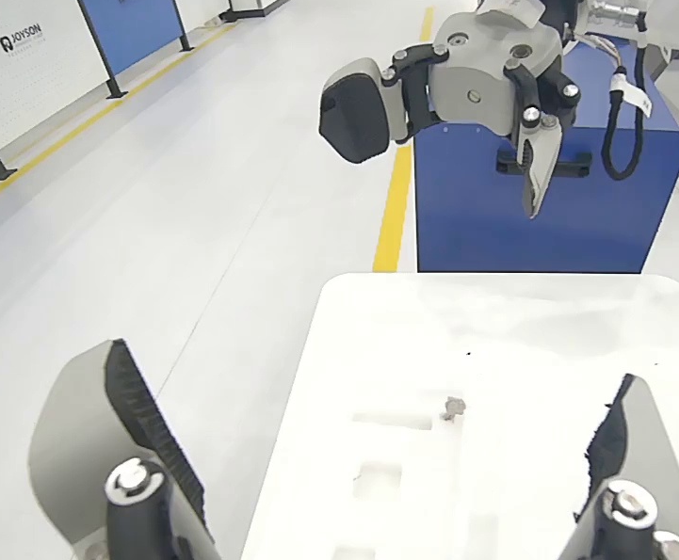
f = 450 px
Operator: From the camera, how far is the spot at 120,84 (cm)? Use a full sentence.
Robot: From the lens, the spot at 120,84 is about 452.9 centimetres away.
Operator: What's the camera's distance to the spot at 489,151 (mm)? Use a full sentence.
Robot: From the lens, the spot at 489,151 is about 725 millimetres away.
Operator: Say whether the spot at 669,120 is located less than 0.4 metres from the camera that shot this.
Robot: Nope.
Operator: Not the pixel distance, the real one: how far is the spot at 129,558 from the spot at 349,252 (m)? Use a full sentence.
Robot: Between the spot at 129,558 and the spot at 349,252, the distance is 1.894 metres.
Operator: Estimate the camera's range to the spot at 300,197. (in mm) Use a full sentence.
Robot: Seen from the camera, the spot at 300,197 lies at a depth of 2373 millimetres.
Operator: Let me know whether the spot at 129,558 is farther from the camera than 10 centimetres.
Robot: Nope.
